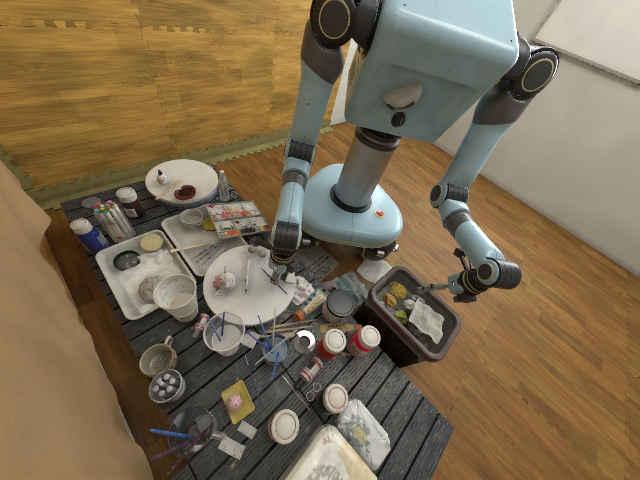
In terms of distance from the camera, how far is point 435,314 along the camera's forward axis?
818 mm

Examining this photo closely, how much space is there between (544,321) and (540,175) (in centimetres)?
117.9

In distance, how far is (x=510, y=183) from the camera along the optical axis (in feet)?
6.398

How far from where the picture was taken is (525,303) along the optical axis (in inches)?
50.39

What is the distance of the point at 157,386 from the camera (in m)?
0.549

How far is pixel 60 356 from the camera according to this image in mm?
470

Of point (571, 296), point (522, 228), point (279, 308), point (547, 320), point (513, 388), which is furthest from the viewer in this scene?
point (522, 228)

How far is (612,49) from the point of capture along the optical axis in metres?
1.328

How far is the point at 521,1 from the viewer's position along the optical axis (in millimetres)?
1496

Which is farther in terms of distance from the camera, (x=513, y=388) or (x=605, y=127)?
(x=605, y=127)

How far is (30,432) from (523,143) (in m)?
2.600

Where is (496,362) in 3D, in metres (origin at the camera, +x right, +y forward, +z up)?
(0.766, 1.035, -0.532)

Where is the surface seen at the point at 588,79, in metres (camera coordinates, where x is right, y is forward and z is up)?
(1.628, 1.446, 0.973)

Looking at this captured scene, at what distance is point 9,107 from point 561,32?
267.1 cm

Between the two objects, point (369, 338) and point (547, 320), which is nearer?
point (369, 338)

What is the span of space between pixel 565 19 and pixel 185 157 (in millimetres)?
2331

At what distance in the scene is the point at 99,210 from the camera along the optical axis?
2.419ft

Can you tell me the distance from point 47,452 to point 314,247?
0.894 meters

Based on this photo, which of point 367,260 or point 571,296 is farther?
point 571,296

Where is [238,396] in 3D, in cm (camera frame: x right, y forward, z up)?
(-21.1, 61.7, -40.5)

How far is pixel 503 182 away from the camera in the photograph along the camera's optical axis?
1981mm

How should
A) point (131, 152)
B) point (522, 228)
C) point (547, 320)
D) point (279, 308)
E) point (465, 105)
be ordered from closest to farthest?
point (465, 105) < point (279, 308) < point (131, 152) < point (547, 320) < point (522, 228)

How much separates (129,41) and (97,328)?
1021 millimetres
